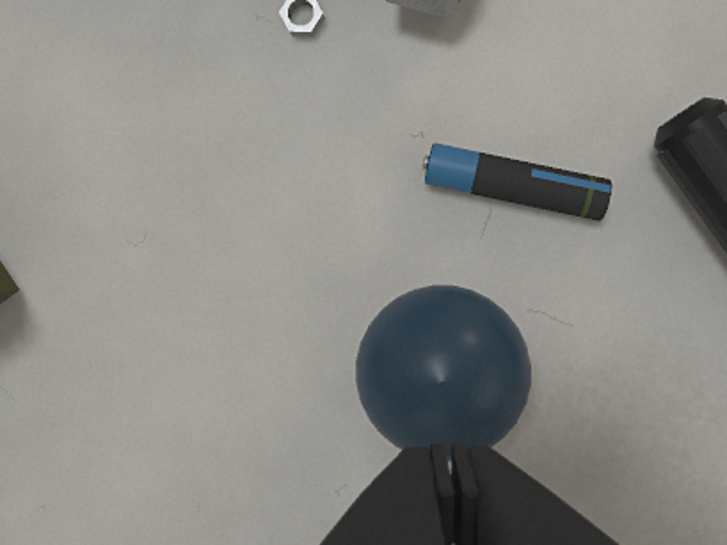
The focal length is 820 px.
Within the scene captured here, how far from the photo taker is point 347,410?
210 mm

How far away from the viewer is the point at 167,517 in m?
0.215

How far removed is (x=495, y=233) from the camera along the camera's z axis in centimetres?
20.5

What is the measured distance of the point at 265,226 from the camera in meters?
0.211

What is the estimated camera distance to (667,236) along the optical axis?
0.662 ft

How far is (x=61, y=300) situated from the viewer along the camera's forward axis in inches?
8.50

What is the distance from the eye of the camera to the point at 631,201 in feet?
0.664
